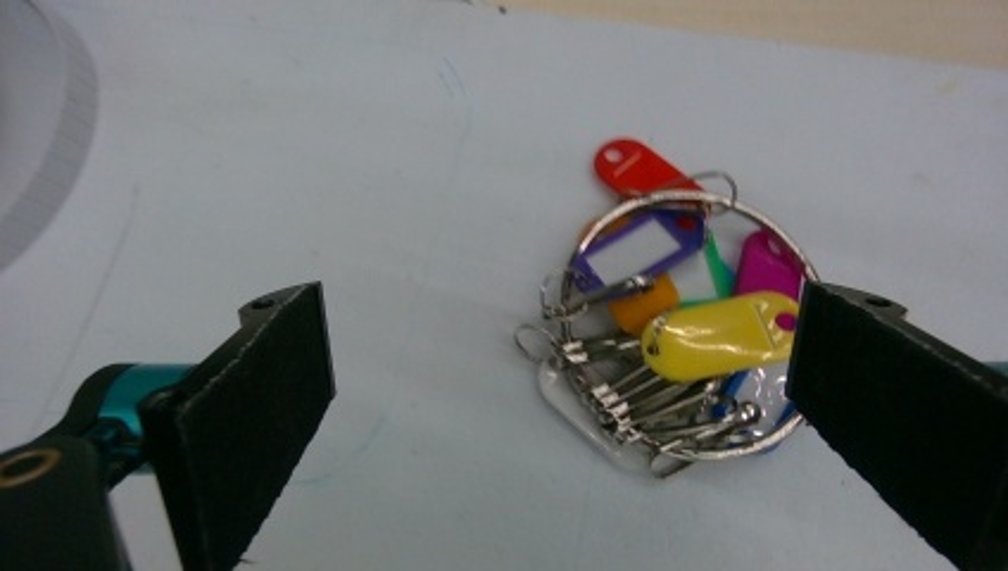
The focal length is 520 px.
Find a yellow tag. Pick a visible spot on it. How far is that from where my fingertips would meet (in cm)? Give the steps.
Where the fingertips would meet: at (544, 314), depth: about 11.2 cm
Yellow tag: at (704, 341), depth: about 15.0 cm
Ahead = object depth - fingertip depth = 15.0 - 11.2 = 3.8 cm
Right of the fingertips: about 5.0 cm
Down from the fingertips: about 1.0 cm
Straight-line distance = sqrt(ahead^2 + right^2 + down^2) = sqrt(3.8^2 + 5.0^2 + 1.0^2) = 6.4 cm
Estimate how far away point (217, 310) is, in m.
0.197
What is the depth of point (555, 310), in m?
0.181
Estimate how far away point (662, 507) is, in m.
0.161
